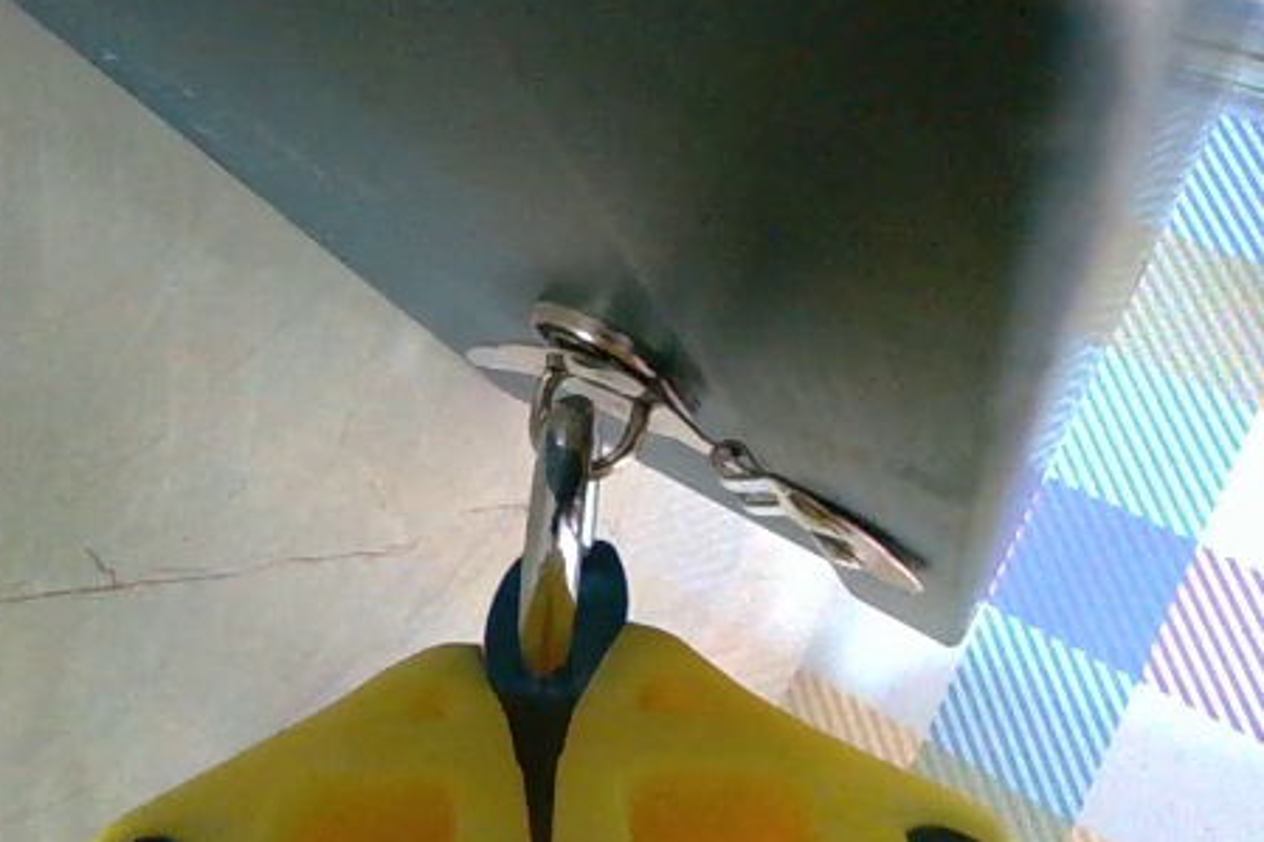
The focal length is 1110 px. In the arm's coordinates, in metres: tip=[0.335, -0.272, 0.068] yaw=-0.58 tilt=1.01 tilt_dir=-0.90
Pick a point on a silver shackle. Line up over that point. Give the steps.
Silver shackle: pixel (558, 471)
Where the gripper would land: (139, 467)
Offset right in the picture ≈ 0.013 m
Offset up in the picture ≈ 0.013 m
Picture right, in the arm's axes = (cos(yaw), sin(yaw)) = (cos(-0.58), sin(-0.58)) = (0.836, -0.548)
Picture up, in the arm's axes = (-sin(yaw), cos(yaw)) = (0.548, 0.836)
Move = offset right * picture right + offset up * picture up = 0.013 * (0.836, -0.548) + 0.013 * (0.548, 0.836) = (0.018, 0.004) m
Target = tip + move = (0.335, -0.272) + (0.018, 0.004) = (0.353, -0.268) m
Distance to move = sqrt(0.018^2 + 0.004^2) = 0.018 m
Lined up already (within 0.02 m)? 0.018 < 0.02, so yes
